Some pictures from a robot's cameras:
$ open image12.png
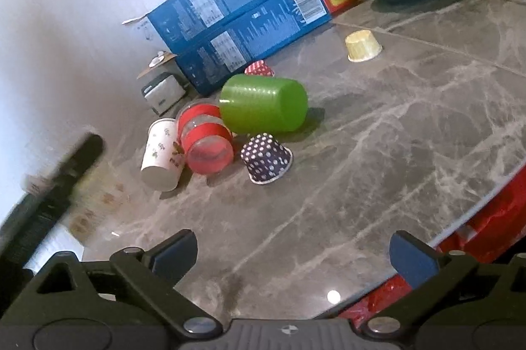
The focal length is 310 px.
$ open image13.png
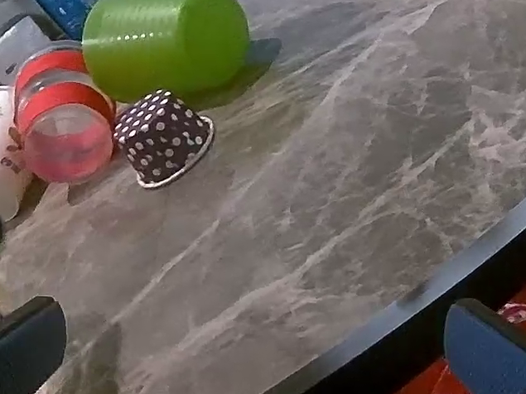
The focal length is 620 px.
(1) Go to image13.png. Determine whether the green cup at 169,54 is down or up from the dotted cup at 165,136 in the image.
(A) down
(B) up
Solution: (B)
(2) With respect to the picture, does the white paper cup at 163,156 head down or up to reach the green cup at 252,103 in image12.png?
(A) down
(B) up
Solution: (B)
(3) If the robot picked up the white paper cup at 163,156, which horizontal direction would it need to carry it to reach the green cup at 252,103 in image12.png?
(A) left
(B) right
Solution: (B)
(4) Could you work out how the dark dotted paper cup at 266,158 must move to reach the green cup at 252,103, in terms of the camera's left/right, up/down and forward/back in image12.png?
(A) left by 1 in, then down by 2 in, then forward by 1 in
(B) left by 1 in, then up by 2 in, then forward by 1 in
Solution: (B)
